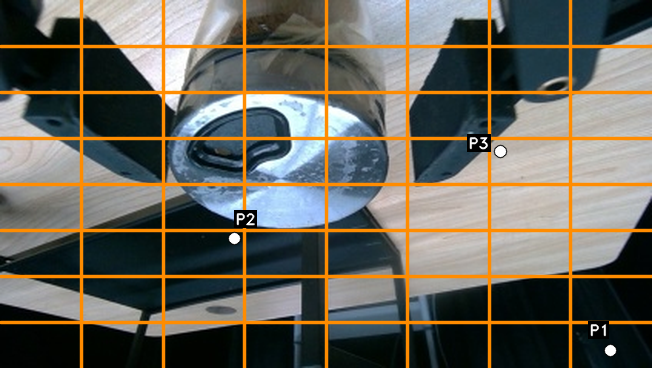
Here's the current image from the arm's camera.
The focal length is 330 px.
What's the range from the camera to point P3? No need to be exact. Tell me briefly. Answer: Roughly 236 millimetres.
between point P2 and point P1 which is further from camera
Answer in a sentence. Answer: Point P1 is deeper.
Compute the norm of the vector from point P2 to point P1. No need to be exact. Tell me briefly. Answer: ~1339 millimetres
